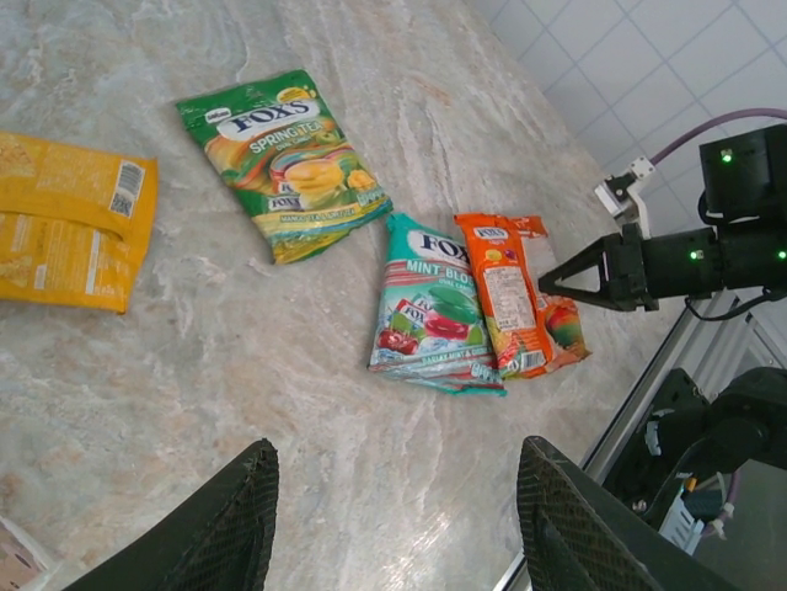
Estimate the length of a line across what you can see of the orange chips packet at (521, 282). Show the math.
Actual size ≈ 15.7 cm
Edges: (502, 217), (547, 372)
Size in the image = √((547 − 502)² + (372 − 217)²) = 161 px
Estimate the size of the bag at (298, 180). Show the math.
Actual size ≈ 16.9 cm
Edges: (238, 86), (337, 240)
Size in the image = √((337 − 238)² + (240 − 86)²) = 183 px
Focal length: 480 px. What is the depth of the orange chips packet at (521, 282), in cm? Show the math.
Depth = focal length × actual size / size in the image = 480 × 15.7 / 161 = 46.8 cm
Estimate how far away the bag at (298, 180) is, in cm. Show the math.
Depth = focal length × actual size / size in the image = 480 × 16.9 / 183 = 44.3 cm
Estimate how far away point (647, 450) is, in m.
0.50
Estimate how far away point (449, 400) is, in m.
0.43
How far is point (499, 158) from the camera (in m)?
0.57
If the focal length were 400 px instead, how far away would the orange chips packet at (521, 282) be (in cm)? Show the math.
Depth = focal length × actual size / size in the image = 400 × 15.7 / 161 = 39.0 cm
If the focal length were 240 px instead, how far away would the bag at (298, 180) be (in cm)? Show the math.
Depth = focal length × actual size / size in the image = 240 × 16.9 / 183 = 22.2 cm
